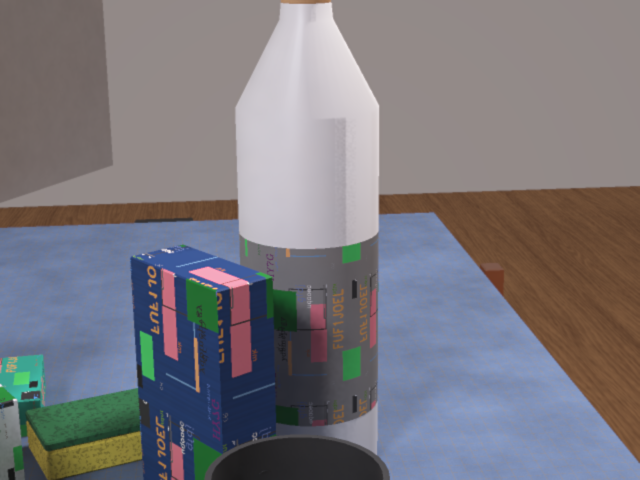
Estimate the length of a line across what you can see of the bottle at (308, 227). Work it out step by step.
Real span ≈ 8.5 cm
Edge pixels: (239, 227), (377, 227)
Span in the image = 377 − 239 = 138 px
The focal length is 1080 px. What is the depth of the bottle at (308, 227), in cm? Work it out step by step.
Depth = focal length × real span ÷ span in the image = 1080 × 8.5 ÷ 138 = 66.5 cm
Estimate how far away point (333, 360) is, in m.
0.660
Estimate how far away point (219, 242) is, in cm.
121.3
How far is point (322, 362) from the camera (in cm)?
65.9
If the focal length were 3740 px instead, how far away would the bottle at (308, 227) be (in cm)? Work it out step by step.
Depth = focal length × real span ÷ span in the image = 3740 × 8.5 ÷ 138 = 230.4 cm
